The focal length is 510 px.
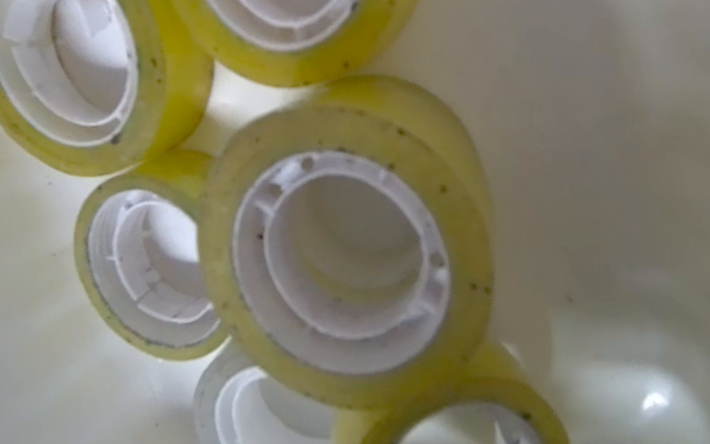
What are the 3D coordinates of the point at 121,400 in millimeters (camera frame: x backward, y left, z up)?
(-131, 59, -42)

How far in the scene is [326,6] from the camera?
83 mm

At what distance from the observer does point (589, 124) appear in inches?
3.71

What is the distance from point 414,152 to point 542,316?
0.193ft

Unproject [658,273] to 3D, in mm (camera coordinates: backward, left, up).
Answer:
(-102, -60, -9)

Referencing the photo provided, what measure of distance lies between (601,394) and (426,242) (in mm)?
67

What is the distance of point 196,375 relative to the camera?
0.132 metres

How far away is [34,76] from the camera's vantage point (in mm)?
106

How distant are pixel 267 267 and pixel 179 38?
4.5 centimetres

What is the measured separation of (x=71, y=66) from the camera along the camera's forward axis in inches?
4.35

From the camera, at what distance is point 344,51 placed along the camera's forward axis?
8.3 cm

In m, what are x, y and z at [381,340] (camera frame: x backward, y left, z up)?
(-0.083, -0.004, -0.018)

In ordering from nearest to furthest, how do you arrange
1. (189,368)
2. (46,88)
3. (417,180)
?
(417,180) → (46,88) → (189,368)

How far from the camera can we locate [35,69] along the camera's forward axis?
106 millimetres

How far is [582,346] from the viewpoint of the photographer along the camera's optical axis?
0.112m

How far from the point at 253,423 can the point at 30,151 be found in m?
0.075

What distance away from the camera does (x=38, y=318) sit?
0.395 feet

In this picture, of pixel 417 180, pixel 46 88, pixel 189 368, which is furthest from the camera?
pixel 189 368

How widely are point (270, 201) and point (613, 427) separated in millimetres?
92

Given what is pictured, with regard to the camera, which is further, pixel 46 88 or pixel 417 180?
pixel 46 88

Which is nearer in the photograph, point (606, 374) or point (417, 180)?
point (417, 180)
